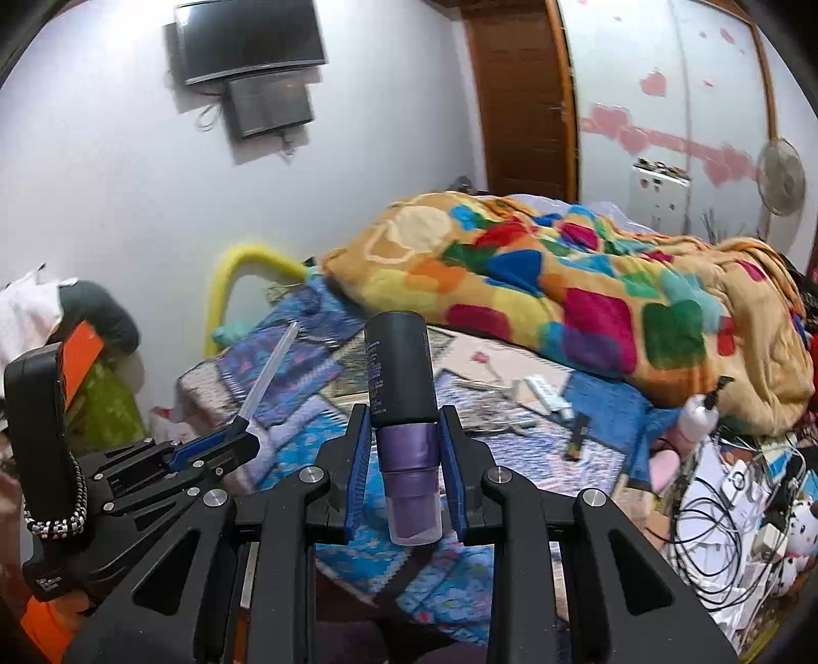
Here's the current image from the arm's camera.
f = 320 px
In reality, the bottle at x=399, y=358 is 22 mm wide.
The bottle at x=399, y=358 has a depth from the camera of 114 mm.
